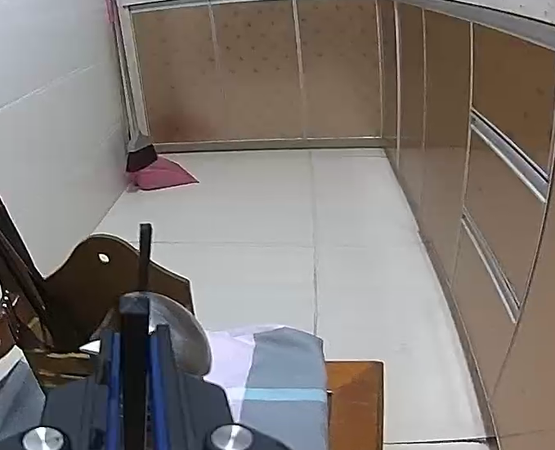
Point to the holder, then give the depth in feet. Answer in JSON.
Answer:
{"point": [113, 272], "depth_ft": 1.4}
